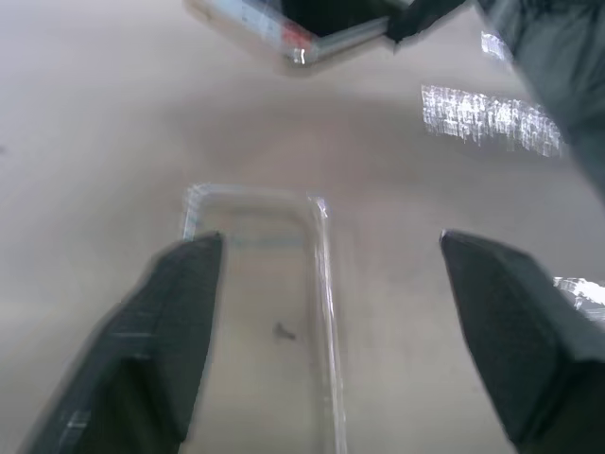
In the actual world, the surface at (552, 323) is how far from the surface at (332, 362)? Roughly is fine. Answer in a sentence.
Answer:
The real-world distance between the surface at (552, 323) and the surface at (332, 362) is approximately 3 inches.
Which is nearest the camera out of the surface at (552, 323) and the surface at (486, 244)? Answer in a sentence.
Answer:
In this photo, of the surface at (552, 323) and the surface at (486, 244), the one closer to the camera is the surface at (552, 323).
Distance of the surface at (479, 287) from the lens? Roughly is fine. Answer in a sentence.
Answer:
The z-distance from the camera to the surface at (479, 287) is 3 inches.
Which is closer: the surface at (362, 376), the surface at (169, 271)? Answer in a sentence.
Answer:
Of the surface at (362, 376) and the surface at (169, 271), the camera is closer to the surface at (169, 271).
